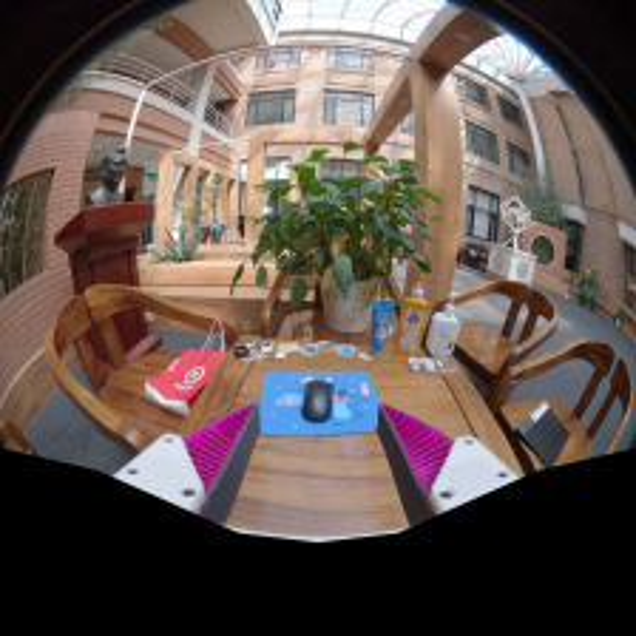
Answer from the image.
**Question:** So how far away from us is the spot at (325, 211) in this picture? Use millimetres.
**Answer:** 952 mm

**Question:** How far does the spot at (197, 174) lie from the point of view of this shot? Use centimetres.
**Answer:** 514.3 cm

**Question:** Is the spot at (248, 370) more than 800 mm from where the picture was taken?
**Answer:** No

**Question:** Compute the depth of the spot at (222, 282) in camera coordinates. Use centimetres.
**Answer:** 217.0 cm

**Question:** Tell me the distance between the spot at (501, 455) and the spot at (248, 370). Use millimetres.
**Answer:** 626 mm

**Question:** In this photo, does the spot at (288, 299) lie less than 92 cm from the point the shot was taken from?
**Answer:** No

